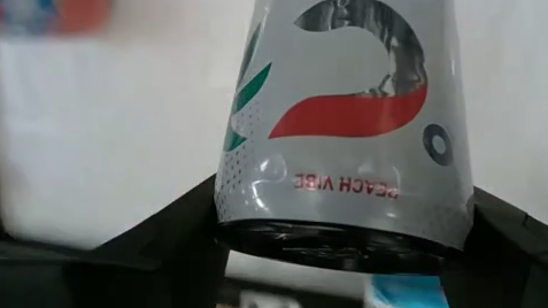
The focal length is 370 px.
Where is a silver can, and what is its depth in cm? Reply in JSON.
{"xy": [344, 186], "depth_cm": 6.2}
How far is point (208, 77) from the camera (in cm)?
28.7
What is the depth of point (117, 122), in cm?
31.3
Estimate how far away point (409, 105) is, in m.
0.07
